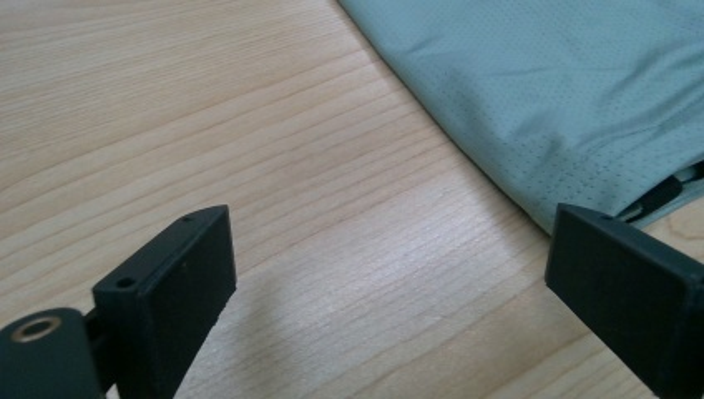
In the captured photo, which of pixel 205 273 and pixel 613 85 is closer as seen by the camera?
pixel 205 273

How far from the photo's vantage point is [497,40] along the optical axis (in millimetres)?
171

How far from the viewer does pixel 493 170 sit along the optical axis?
131 mm

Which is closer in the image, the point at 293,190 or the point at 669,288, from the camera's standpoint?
the point at 669,288

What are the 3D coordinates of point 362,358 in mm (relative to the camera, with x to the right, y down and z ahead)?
(3, 47, 106)

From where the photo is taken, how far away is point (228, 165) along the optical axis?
0.138 metres

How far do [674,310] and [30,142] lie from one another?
20.5 centimetres

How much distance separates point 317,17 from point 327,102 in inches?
2.28

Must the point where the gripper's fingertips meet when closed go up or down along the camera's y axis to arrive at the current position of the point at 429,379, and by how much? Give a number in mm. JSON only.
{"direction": "down", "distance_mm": 45}

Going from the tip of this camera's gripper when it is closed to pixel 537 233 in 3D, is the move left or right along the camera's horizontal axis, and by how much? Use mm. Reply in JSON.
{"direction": "right", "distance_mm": 55}

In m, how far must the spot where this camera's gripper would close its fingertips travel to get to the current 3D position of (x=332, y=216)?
0.022

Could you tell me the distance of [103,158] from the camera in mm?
139

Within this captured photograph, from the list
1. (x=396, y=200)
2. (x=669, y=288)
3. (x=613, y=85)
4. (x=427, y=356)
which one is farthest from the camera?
(x=613, y=85)

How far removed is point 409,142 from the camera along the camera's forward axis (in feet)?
0.474

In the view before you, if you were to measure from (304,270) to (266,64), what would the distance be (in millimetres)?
100

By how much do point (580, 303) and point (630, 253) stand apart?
0.019 meters

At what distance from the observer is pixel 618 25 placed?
177 mm

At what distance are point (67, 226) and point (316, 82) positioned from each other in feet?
0.360

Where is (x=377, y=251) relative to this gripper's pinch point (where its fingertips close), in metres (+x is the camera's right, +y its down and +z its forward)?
(-0.001, 0.010, 0.009)

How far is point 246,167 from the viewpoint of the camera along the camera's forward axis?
0.453 ft

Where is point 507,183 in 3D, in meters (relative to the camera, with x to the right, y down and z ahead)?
(0.055, -0.006, 0.127)

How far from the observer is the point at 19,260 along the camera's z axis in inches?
4.72

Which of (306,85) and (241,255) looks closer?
(241,255)

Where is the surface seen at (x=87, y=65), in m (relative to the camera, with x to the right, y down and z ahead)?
(-0.122, -0.062, 0.165)

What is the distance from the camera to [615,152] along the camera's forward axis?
125mm

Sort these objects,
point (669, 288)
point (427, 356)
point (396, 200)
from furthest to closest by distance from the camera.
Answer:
point (396, 200) > point (427, 356) > point (669, 288)

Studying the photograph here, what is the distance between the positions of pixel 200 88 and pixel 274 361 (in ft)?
0.387
